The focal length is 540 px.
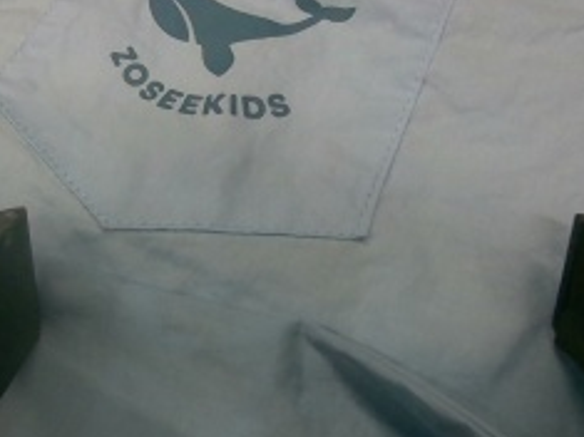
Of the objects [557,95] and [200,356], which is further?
[557,95]

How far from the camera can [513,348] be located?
0.306ft

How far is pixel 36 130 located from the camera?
0.104 m

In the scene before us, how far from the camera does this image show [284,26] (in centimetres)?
11.9

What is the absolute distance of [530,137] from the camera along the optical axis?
0.365ft

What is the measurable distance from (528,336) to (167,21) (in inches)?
3.77

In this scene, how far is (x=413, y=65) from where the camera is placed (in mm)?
117

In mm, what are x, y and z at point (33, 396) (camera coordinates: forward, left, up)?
(84, 41, -28)

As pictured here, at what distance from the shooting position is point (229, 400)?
87mm

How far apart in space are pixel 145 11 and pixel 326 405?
0.301 feet

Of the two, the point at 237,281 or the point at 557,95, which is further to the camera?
the point at 557,95

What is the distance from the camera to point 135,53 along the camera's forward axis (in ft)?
0.373

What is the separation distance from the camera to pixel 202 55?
115 millimetres

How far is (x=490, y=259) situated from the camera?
0.099 m

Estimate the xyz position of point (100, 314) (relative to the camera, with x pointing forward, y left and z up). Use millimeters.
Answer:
(91, 33, -16)

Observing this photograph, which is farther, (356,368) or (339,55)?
(339,55)

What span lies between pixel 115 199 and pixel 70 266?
1.5 cm

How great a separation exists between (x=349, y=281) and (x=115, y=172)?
0.049 meters

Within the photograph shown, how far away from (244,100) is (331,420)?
6.3 cm

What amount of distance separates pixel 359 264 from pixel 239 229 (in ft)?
0.073

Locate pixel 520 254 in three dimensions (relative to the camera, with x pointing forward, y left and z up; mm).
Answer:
(100, -40, -6)
